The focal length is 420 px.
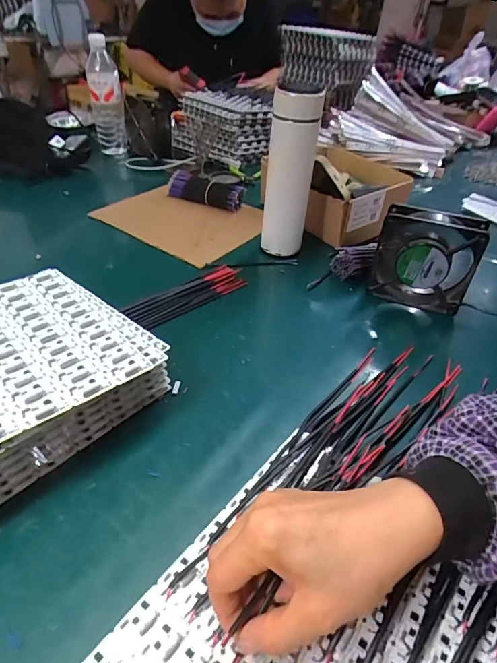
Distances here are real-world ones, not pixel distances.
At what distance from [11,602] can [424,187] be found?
1.083 meters

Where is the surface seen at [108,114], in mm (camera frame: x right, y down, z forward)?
(-303, -469, 907)

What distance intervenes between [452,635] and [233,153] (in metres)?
0.894

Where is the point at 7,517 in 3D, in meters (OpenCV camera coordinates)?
(-0.178, 0.137, 0.309)

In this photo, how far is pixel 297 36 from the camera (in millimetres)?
1128

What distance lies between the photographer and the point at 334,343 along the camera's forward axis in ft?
1.618

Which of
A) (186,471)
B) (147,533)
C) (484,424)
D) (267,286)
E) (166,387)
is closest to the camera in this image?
(484,424)

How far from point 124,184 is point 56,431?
0.724 meters

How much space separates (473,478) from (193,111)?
3.059 feet

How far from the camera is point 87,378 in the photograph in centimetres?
33.2

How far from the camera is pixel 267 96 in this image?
38.62 inches

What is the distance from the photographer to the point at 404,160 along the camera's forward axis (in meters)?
0.994

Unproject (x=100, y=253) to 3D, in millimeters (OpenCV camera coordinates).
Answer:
(-215, -113, 607)

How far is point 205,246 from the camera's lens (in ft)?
2.165

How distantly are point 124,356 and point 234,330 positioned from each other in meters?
0.169

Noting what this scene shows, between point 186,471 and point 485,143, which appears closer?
point 186,471

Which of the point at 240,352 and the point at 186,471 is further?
the point at 240,352

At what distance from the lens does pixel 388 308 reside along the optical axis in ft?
1.846

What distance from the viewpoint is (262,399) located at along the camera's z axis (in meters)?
0.421

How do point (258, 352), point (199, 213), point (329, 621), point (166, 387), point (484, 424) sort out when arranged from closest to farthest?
point (329, 621) → point (484, 424) → point (166, 387) → point (258, 352) → point (199, 213)

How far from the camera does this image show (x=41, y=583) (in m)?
0.276

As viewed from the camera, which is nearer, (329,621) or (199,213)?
(329,621)

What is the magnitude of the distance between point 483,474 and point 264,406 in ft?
0.681
